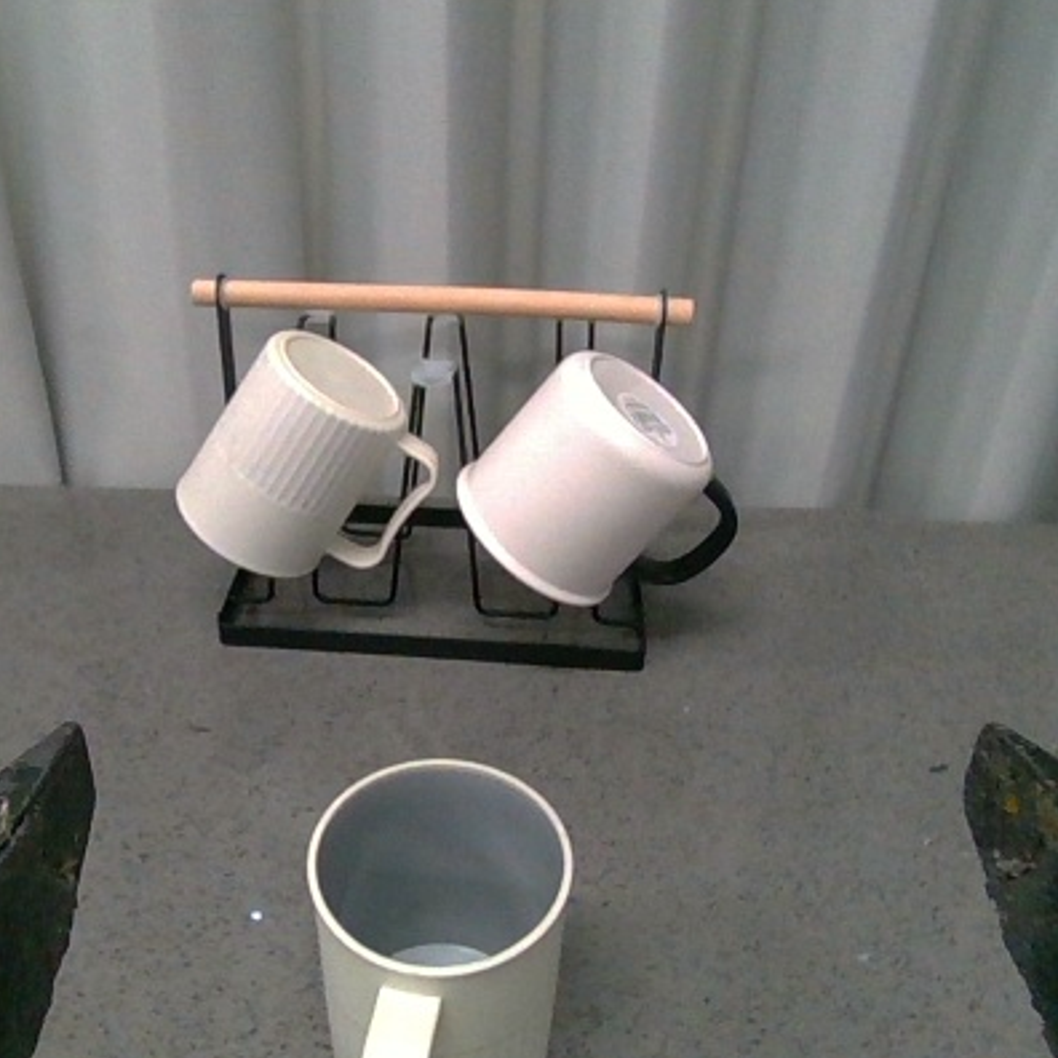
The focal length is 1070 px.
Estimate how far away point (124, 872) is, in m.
0.440
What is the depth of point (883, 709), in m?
0.526
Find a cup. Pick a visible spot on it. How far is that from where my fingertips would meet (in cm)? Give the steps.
Where the fingertips would meet: pixel (504, 751), depth ≈ 10.0 cm
Cup: pixel (439, 866), depth ≈ 38.6 cm
Forward = object depth − fingertip depth = 38.6 − 10.0 = 28.6 cm
Right of the fingertips ≈ -0.1 cm
Down from the fingertips ≈ 10.6 cm
Straight-line distance = √(forward² + right² + down²) = √(28.6² + (-0.1)² + 10.6²) = 30.5 cm
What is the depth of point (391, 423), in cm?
50.2
